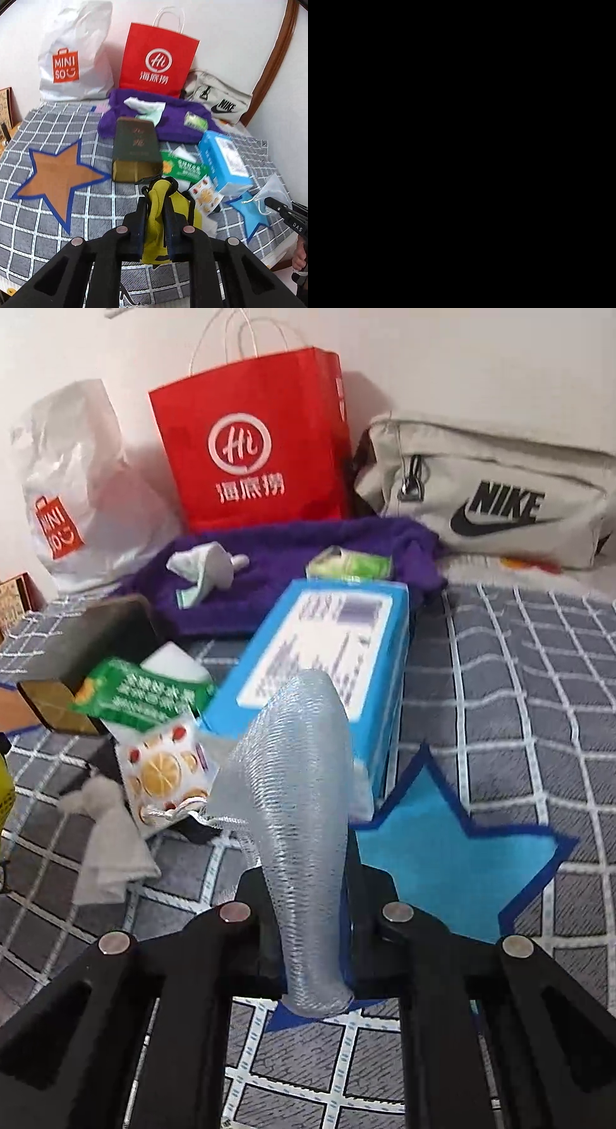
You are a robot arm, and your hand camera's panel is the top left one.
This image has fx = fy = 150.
What's the z-distance of the red paper bag at (158, 58) from the camera?
a. 211 millimetres
b. 110 millimetres
c. 768 millimetres
d. 402 millimetres
=> d.
Quick one: depth of the grey checked bedspread at (38, 224)?
a. 151 millimetres
b. 88 millimetres
=> a.
Which is closer to the camera if you compare the dark green box at (134, 152) and the purple towel at (172, 120)?
a. the purple towel
b. the dark green box
=> b.
Work out how far pixel (55, 75) is from the camera's viewpoint.
a. 304 millimetres
b. 161 millimetres
=> a.
Given the white Miniso bag at (73, 58) and pixel (114, 194), return the one farther from the camera.
a. pixel (114, 194)
b. the white Miniso bag at (73, 58)
=> b.
Which is nearer in depth, pixel (141, 205) or the green packet at (184, 168)?
a. pixel (141, 205)
b. the green packet at (184, 168)
=> a.
